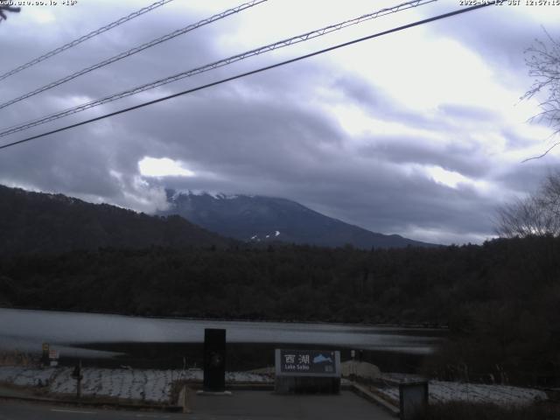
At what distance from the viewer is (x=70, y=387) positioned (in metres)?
25.0

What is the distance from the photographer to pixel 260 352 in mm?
65812

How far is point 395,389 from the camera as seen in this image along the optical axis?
2772 cm

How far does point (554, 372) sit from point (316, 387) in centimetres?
2017

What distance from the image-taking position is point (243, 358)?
59.2 m

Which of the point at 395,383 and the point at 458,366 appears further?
the point at 458,366

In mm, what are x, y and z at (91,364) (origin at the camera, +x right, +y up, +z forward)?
(-11953, -9790, 47281)

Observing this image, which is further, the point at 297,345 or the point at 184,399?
the point at 297,345

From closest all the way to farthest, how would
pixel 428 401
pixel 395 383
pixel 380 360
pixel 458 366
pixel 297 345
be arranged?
pixel 428 401 → pixel 395 383 → pixel 458 366 → pixel 380 360 → pixel 297 345

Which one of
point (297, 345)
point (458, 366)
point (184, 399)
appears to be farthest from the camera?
point (297, 345)

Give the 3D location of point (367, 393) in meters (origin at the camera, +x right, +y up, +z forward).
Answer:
(2.92, -6.09, 24.77)

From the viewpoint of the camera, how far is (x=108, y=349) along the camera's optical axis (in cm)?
6588

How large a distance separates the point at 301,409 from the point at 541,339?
25.6 metres

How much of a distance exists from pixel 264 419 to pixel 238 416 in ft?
3.00

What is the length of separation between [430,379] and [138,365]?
19.2m

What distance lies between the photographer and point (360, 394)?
25359 mm

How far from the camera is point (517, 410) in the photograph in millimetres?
16766

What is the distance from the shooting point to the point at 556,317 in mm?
42875

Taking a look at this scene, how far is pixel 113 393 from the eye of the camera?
77.1 ft

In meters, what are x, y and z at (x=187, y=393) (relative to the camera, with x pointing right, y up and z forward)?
(-3.00, -5.96, 24.27)

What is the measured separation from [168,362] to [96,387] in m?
26.6

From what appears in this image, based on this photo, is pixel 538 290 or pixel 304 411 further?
pixel 538 290

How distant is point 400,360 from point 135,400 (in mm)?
45826
